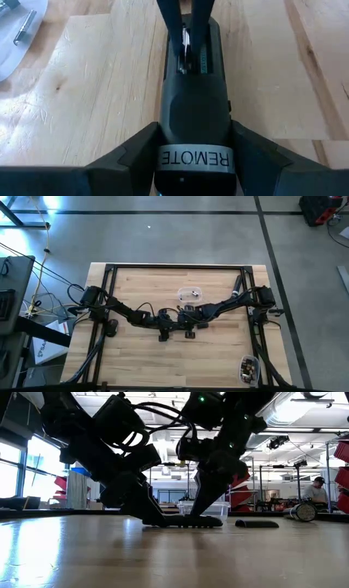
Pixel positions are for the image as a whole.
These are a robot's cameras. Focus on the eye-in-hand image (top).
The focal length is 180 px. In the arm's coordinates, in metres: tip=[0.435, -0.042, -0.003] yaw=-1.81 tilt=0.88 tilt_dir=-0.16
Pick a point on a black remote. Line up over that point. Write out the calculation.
Black remote: at (193, 109)
Going straight down, the gripper lands at: (192, 130)
Error right in the image ≈ 0.002 m
Error up in the image ≈ 0.005 m
Image right, in the arm's axes = (cos(yaw), sin(yaw)) = (cos(-1.81), sin(-1.81)) = (-0.237, -0.972)
Image up, in the arm's axes = (-sin(yaw), cos(yaw)) = (0.972, -0.237)
Move = error right × image right + error up × image up = 0.002 × (-0.237, -0.972) + 0.005 × (0.972, -0.237) = (0.004, -0.003) m
Goal = tip + move = (0.435, -0.042) + (0.004, -0.003) = (0.439, -0.045) m
Length of the move = √(0.004² + (-0.003)²) = 0.005 m
Lined up already (within 0.02 m)? 0.005 < 0.02, so yes
